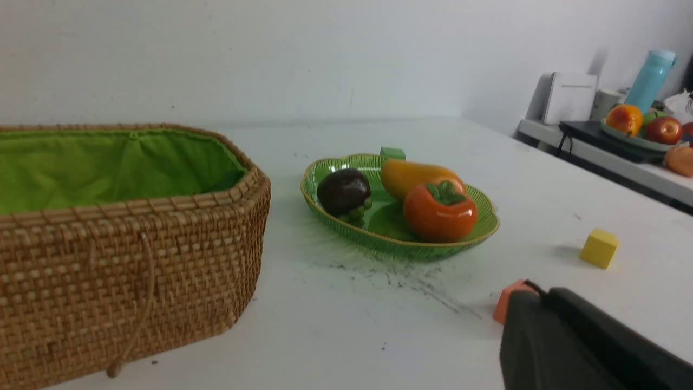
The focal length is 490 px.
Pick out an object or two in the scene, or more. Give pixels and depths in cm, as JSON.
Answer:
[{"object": "basket", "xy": [129, 239], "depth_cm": 30.9}, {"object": "plate", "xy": [347, 239], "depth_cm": 55.5}]

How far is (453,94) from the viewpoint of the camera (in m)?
1.17

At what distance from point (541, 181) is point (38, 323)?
0.80m

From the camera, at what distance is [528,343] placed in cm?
9.5

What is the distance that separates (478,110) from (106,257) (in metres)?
1.08

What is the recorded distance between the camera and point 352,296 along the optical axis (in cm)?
48.2

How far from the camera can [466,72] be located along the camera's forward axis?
1146mm

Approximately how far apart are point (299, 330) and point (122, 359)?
5.62 inches

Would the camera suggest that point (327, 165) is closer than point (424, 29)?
Yes

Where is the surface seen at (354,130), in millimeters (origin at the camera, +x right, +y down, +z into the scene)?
(7, -139, 962)

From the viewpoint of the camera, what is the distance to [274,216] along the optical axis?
1.940ft

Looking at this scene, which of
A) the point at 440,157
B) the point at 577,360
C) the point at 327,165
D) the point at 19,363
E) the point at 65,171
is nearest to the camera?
the point at 577,360

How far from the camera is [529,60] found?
1253 millimetres

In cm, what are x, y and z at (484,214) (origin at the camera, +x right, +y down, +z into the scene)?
(16.7, 1.6, 60.9)

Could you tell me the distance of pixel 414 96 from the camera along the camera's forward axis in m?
1.09

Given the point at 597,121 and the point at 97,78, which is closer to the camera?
the point at 97,78

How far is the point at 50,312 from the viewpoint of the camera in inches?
11.84

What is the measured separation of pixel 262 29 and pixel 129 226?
580mm
